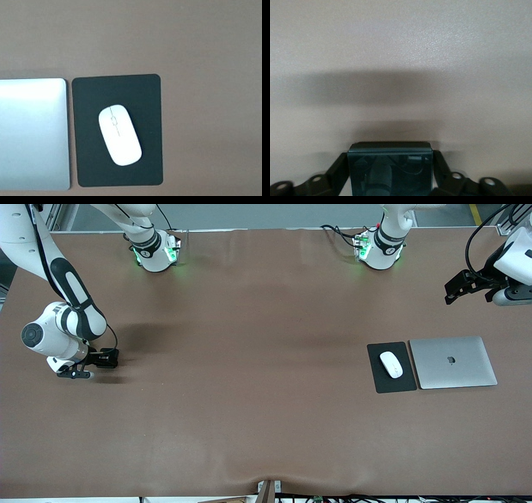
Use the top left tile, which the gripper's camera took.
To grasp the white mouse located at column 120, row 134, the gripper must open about 56 mm.
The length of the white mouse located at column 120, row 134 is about 111 mm.
